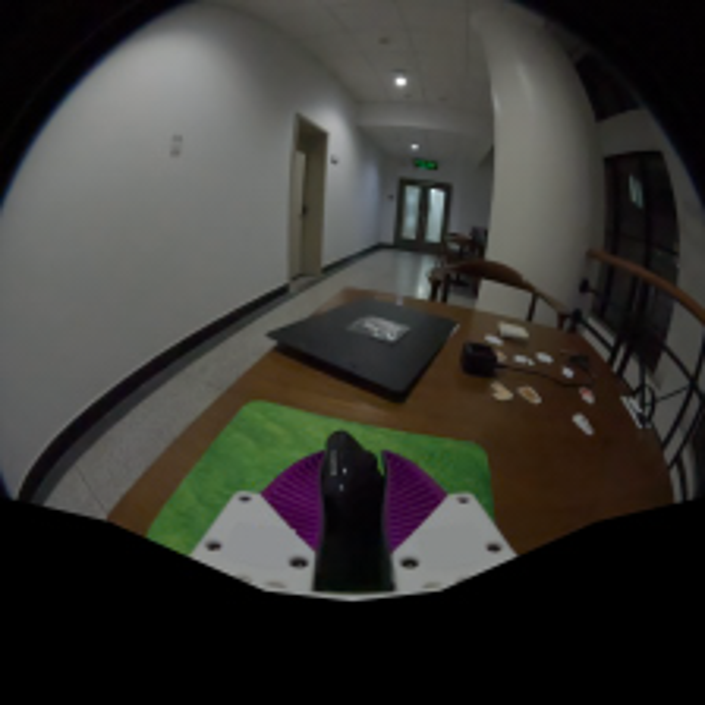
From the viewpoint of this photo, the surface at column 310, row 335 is 17 in away.
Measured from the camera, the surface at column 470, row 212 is 219 in away.
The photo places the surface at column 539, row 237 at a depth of 45 in.
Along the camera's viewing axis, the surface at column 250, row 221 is 79 in out.
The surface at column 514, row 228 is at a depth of 50 in.
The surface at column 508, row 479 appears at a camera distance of 8 in.
